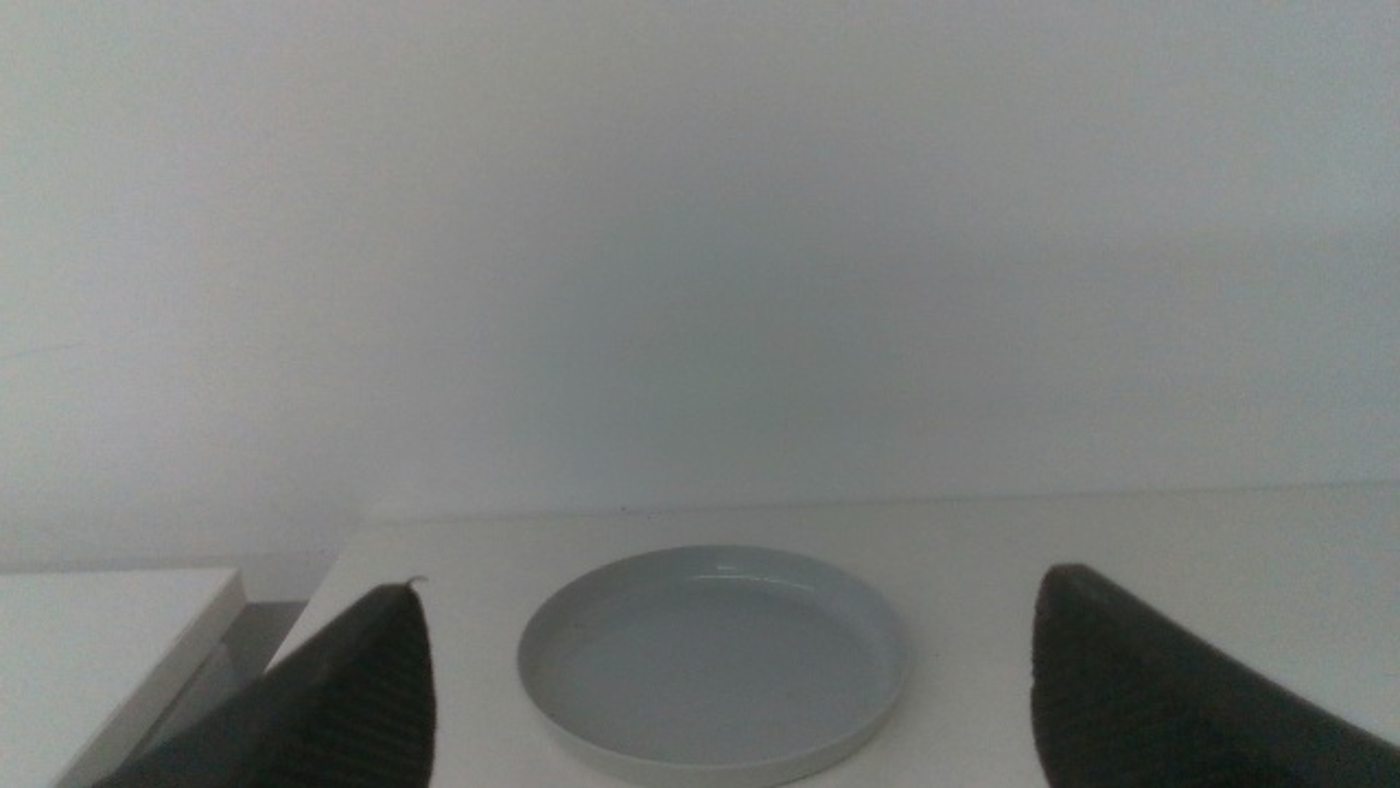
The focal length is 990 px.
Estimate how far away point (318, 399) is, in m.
0.622
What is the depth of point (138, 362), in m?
0.609
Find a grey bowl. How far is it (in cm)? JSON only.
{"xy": [714, 662], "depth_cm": 48.1}
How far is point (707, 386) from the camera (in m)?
0.628
